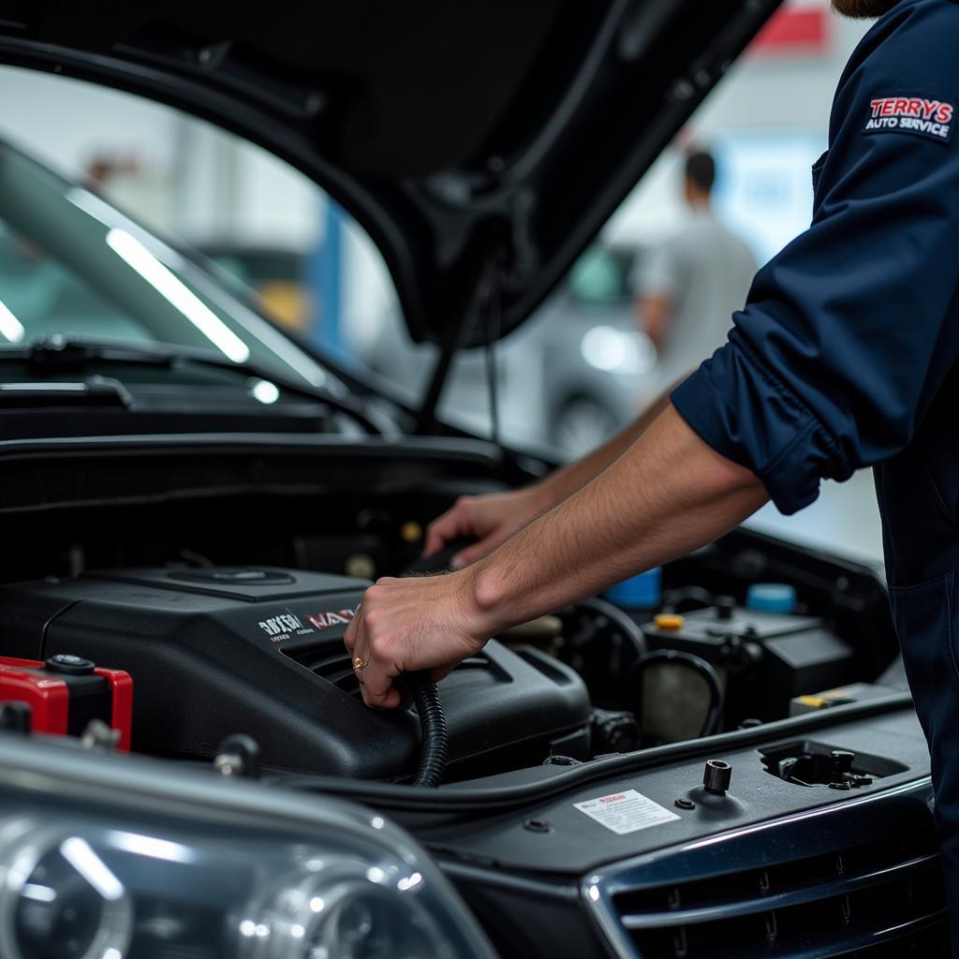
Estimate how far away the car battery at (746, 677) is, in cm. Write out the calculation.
Endpoints: (641, 697), (852, 650)
Physical span ≈ 27.0 cm
Span in pixels = √((852 − 641)² + (697 − 650)²) = 216 px
Focal length ≈ 1310 px
Distance from the camera = focal length × physical span ÷ span in pixels = 1310 × 27.0 ÷ 216 = 163.8 cm
